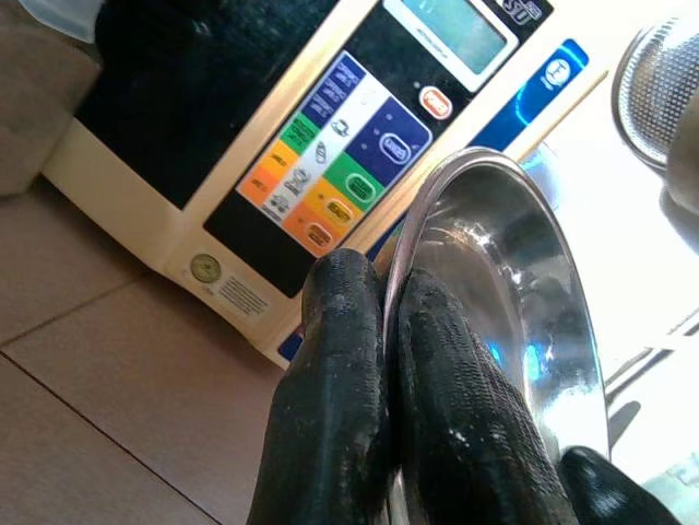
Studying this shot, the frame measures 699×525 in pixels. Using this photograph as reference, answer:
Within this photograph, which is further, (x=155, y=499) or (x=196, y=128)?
(x=196, y=128)

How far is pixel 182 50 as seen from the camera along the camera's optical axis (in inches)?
9.55

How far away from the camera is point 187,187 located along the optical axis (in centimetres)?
26.4

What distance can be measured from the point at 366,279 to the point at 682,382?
1.742ft

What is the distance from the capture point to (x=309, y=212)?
26.5cm

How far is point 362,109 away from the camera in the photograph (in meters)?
0.25

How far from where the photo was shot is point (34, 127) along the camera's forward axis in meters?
0.23

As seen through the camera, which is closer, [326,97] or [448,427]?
[448,427]

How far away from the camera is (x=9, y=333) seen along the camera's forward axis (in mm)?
205

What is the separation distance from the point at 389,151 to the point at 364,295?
187 millimetres

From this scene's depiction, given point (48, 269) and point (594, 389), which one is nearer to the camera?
point (594, 389)

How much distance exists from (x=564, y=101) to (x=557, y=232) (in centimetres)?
9.0

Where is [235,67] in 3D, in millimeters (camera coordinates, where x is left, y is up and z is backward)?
(66, 108, -243)

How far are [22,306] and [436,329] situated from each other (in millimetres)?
235

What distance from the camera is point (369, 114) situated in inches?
9.71

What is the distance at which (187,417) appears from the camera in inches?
9.63

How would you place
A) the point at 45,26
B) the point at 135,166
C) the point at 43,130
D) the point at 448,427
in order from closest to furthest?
the point at 448,427 < the point at 45,26 < the point at 43,130 < the point at 135,166

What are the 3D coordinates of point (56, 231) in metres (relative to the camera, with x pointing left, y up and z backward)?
(0.188, 0.018, -0.273)

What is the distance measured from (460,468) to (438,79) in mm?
226

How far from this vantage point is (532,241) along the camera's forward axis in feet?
0.66

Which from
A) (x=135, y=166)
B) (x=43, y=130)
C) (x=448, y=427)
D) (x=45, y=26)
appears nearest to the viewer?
(x=448, y=427)

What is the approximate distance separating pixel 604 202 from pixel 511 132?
240mm

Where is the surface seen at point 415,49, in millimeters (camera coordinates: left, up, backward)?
(-33, 114, -235)
